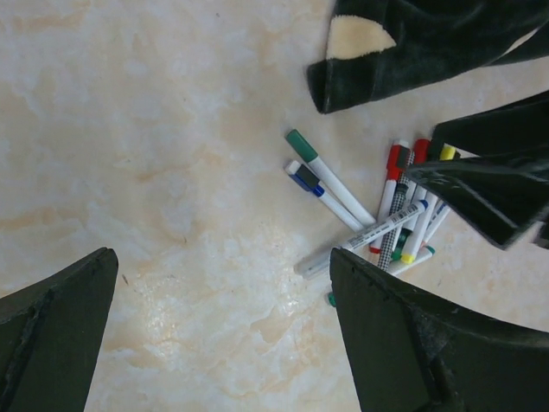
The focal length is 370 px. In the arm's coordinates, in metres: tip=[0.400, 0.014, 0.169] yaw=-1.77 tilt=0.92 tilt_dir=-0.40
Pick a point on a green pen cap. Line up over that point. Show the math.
Green pen cap: at (297, 142)
Spot straight below the gripper: (173, 236)
Error right in the picture ≈ 0.107 m
Error up in the picture ≈ 0.080 m
Picture right, in the arm's axes = (cos(yaw), sin(yaw)) = (cos(-1.77), sin(-1.77)) = (-0.198, -0.980)
Picture up, in the arm's axes = (-sin(yaw), cos(yaw)) = (0.980, -0.198)
Move = error right × picture right + error up × picture up = 0.107 × (-0.198, -0.980) + 0.080 × (0.980, -0.198) = (0.057, -0.121) m
New position = tip + move = (0.400, 0.014) + (0.057, -0.121) = (0.457, -0.107) m
Distance to move = √(0.057² + (-0.121)²) = 0.134 m
Lined up to begin with (within 0.02 m)? 0.134 ≥ 0.02, so no
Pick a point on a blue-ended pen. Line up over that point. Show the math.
Blue-ended pen: at (300, 173)
Spot straight below the gripper: (173, 236)
Error right in the picture ≈ 0.108 m
Error up in the picture ≈ 0.052 m
Picture right, in the arm's axes = (cos(yaw), sin(yaw)) = (cos(-1.77), sin(-1.77)) = (-0.198, -0.980)
Picture up, in the arm's axes = (-sin(yaw), cos(yaw)) = (0.980, -0.198)
Move = error right × picture right + error up × picture up = 0.108 × (-0.198, -0.980) + 0.052 × (0.980, -0.198) = (0.030, -0.116) m
New position = tip + move = (0.400, 0.014) + (0.030, -0.116) = (0.430, -0.102) m
Distance to move = √(0.030² + (-0.116)²) = 0.120 m
Lined up to begin with (within 0.02 m)? 0.120 ≥ 0.02, so no
